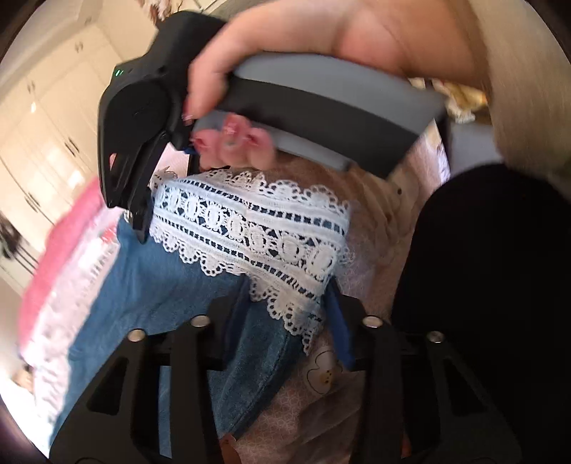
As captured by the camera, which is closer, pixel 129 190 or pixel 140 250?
pixel 129 190

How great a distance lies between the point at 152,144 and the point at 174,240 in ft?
0.22

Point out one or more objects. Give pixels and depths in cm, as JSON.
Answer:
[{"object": "blue denim pants", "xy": [150, 286], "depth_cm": 13.5}]

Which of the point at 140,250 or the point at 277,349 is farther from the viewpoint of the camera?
the point at 140,250

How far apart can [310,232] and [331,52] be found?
0.08m

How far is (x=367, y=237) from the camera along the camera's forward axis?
0.14 metres

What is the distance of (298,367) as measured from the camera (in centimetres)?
9.4

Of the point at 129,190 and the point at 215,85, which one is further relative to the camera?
the point at 129,190

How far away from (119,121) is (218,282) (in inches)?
3.95

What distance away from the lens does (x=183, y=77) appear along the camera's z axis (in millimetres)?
75

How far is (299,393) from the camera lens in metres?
0.09

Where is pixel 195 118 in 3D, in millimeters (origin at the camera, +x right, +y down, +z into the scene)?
(-42, -51, 88)

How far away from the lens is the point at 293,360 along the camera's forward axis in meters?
0.09

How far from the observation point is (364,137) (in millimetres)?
57

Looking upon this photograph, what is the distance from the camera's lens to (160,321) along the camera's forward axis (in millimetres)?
114

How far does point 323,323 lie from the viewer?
0.10 metres

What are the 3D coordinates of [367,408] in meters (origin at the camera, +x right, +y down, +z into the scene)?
(0.022, 0.048, 0.041)

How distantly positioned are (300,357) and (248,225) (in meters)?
0.07
